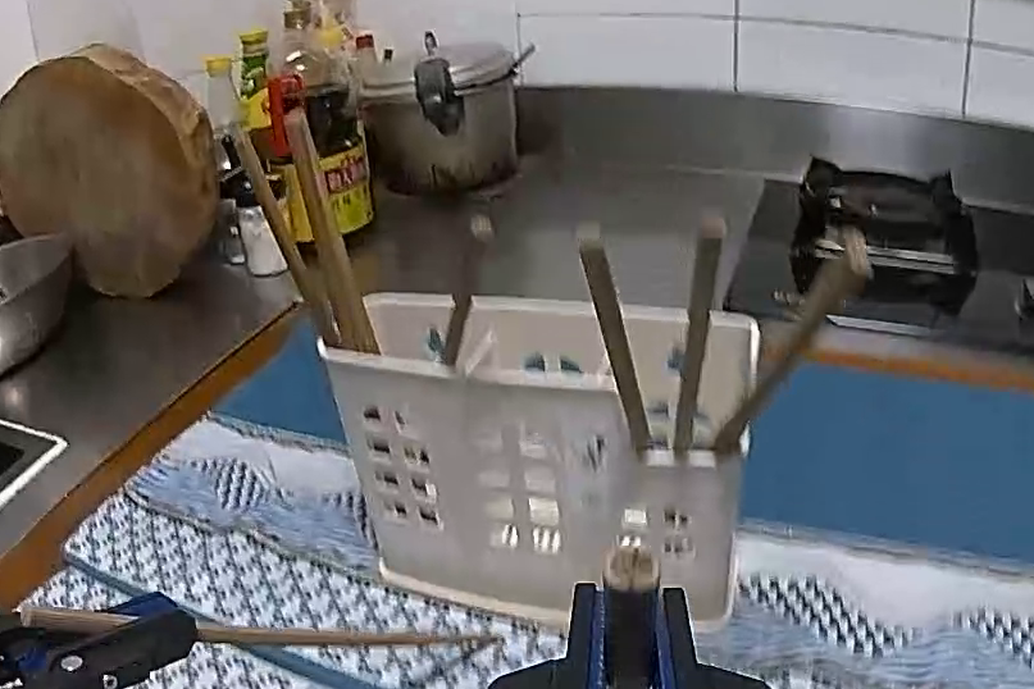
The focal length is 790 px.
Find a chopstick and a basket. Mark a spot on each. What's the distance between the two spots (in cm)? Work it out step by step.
Chopstick: pixel (845, 278), depth ≈ 22.3 cm
Basket: pixel (502, 480), depth ≈ 35.1 cm
Offset across the image ≈ 13.7 cm
Depth offset = 35.1 − 22.3 = 12.8 cm
Straight-line distance = √(offset across the image² + depth offset²) = √(13.7² + 12.8²) = 18.7 cm
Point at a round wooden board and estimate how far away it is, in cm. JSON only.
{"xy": [104, 151], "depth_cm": 70.7}
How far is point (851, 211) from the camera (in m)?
0.825
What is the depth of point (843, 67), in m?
0.997
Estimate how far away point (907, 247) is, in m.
0.808
